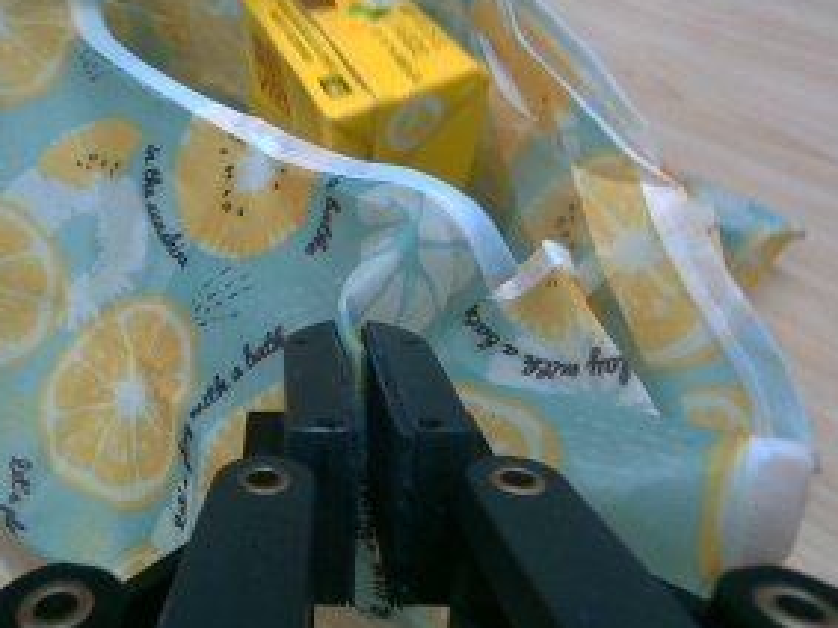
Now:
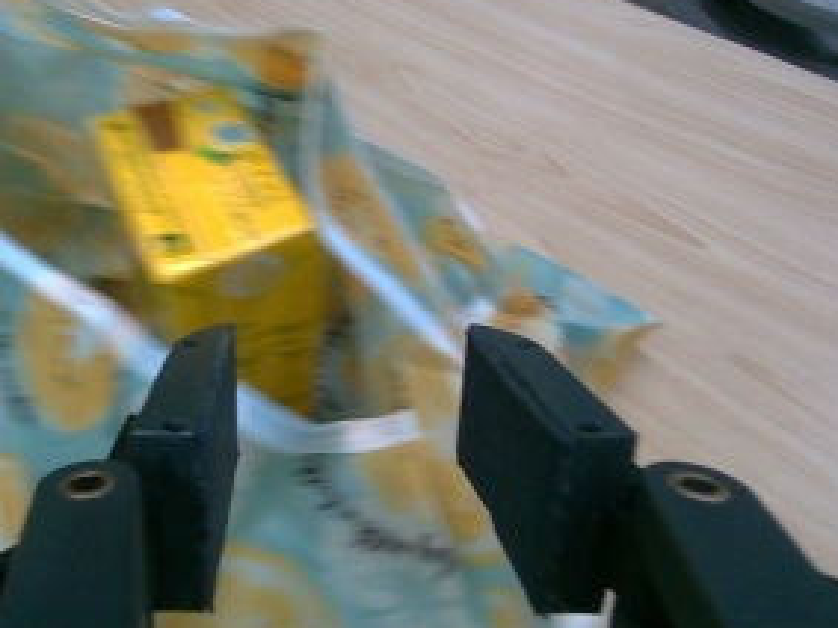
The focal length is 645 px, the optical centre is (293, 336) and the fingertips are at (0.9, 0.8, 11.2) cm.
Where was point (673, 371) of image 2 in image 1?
[815, 284]
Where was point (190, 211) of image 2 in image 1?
[347, 58]
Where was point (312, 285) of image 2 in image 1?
[463, 138]
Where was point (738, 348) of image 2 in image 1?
out of view
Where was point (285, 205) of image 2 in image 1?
[443, 52]
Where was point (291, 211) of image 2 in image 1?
[451, 57]
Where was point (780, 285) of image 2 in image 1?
out of view
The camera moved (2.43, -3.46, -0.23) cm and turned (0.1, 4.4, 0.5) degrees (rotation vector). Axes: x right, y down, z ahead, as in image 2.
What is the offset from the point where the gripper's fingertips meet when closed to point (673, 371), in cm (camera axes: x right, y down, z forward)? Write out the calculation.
Match in image 1: (815, 284)
Lens distortion: small
Without the rotation = (815, 284) rotated by (-0.1, -4.4, -0.5) degrees = (737, 284)
Disparity in y = 284 - 371 = -87 px
Pixels from centre = 284 - 336 = -52 px
Depth = (focal length × move down - pixels from centre × move ahead) / disparity = (645 × (-3.46) - (-52) × (-0.23)) / (-87) = (-2231.7 - 11.96) / (-87) = -2243.66 / (-87) = 25.8 cm
Right of the camera ≈ 15.4 cm
Down from the camera ≈ 1.4 cm
Offset = (right, down, depth) - fingertips = (15.4, 1.4, 25.8) - (0.9, 0.8, 11.2) = (14.5, 0.6, 14.6) cm
If I closed now, would that point be between the fingertips? no
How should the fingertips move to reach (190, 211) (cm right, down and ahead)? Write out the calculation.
Match in image 1: (347, 58)
Lens distortion: small
Without the rotation = (347, 58) rotated by (-0.1, -4.4, -0.5) degrees = (295, 60)
Disparity in y = 60 - 211 = -151 px
Pixels from centre = 60 - 336 = -276 px
Depth = (focal length × move down - pixels from centre × move ahead) / disparity = (645 × (-3.46) - (-276) × (-0.23)) / (-151) = (-2231.7 - 63.48) / (-151) = -2295.18 / (-151) = 15.2 cm
Right of the camera = (x - centre x) × depth / focal length = (190 - 293) × 15.2 / 645 = -2.4 cm
Down from the camera = (y - centre y) × depth / focal length = (211 - 336) × 15.2 / 645 = -2.9 cm
Offset = (right, down, depth) - fingertips = (-2.4, -2.9, 15.2) - (0.9, 0.8, 11.2) = (-3.3, -3.7, 4.0) cm
If I closed now, would that point be between the fingertips? no
